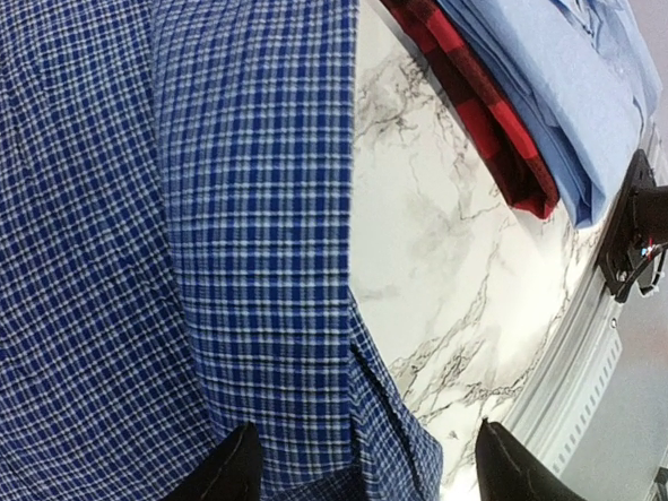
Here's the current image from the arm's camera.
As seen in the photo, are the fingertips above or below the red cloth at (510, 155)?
below
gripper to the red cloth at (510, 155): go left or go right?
right
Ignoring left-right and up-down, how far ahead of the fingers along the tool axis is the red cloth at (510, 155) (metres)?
approx. 0.169 metres
